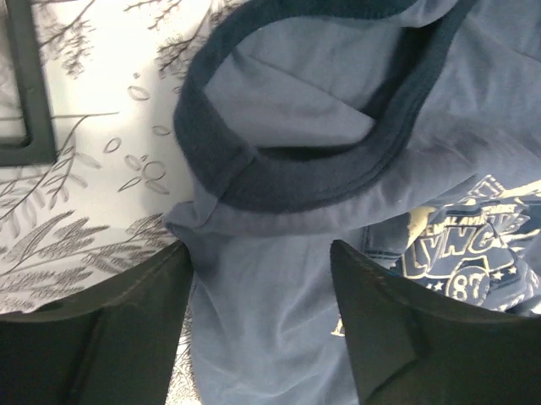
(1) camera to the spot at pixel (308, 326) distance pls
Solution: 0.200 metres
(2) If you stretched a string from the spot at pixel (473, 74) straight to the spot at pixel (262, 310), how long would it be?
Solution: 0.160 metres
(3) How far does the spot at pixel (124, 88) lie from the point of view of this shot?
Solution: 0.112 metres
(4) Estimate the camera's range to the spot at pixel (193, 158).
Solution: 0.107 metres
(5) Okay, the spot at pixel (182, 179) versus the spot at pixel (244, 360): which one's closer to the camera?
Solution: the spot at pixel (182, 179)
